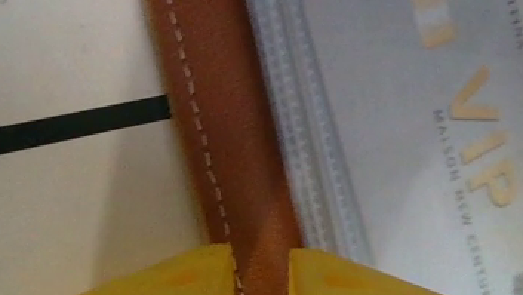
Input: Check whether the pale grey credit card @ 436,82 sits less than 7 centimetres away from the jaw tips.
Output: yes
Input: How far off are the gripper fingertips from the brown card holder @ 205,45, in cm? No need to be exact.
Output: 4 centimetres
